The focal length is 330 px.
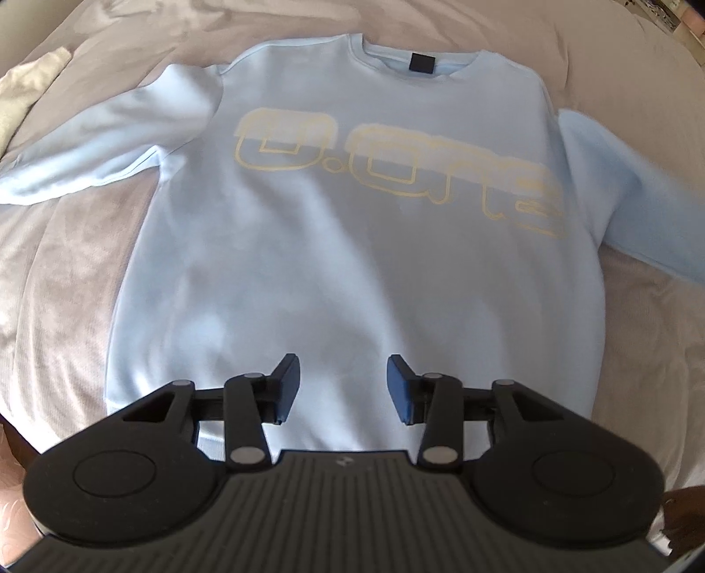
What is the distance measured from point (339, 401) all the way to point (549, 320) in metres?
0.20

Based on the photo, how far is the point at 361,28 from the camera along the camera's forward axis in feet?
1.20

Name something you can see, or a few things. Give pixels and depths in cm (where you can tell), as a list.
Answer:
- bedcover (53,273)
- pale blue sweatshirt (353,247): 26.9 cm

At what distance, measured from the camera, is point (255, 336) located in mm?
237

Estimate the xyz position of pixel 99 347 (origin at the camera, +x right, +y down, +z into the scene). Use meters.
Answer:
(-0.223, 0.057, 0.229)

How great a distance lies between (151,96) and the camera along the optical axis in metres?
0.31

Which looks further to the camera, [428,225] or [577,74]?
[577,74]

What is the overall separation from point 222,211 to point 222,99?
156mm

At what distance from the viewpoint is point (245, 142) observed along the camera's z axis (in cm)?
29.9

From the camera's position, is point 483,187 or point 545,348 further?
point 483,187

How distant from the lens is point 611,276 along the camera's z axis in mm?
290

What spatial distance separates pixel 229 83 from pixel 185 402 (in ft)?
1.24

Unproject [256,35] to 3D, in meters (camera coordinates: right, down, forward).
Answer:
(-0.130, -0.349, 0.354)

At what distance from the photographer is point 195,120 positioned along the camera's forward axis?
0.996ft

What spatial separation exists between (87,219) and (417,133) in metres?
0.36

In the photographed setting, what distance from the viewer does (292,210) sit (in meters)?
0.28

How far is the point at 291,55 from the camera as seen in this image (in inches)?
13.30

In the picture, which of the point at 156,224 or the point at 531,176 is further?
the point at 531,176
